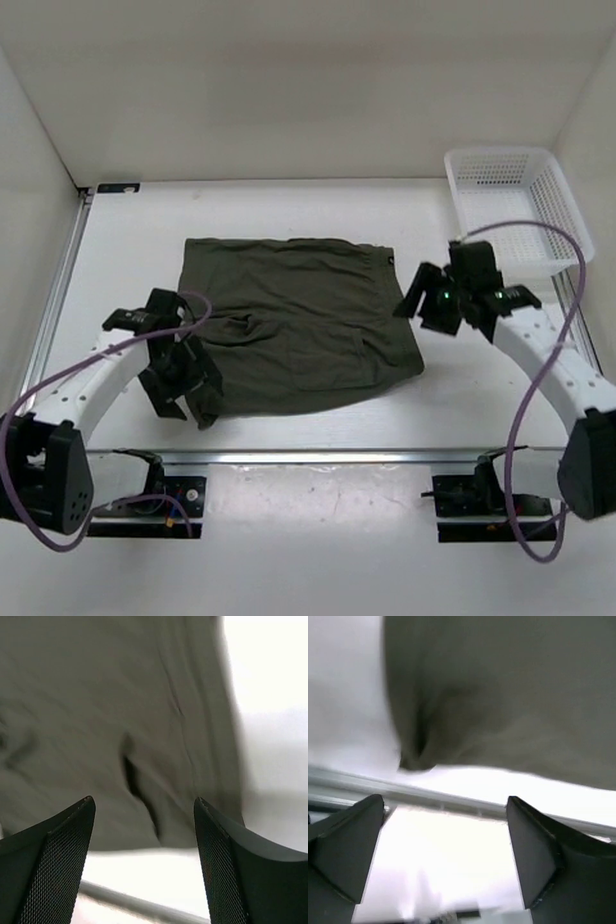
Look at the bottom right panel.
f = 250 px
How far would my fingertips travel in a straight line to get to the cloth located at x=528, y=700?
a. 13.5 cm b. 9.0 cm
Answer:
b
